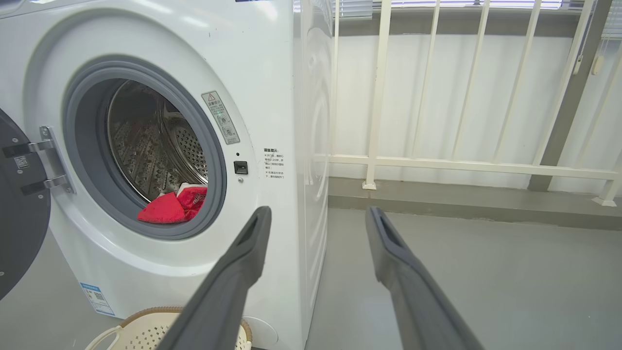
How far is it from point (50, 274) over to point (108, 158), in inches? ~26.9 inches.
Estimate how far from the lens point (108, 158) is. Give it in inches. ~20.4 inches.
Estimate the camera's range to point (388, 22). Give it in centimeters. ~98.6 centimeters.
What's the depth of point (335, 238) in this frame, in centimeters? ~99.7 centimeters.
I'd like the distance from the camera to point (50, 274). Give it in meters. ~0.814 meters.
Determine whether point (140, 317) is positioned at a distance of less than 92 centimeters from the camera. Yes.
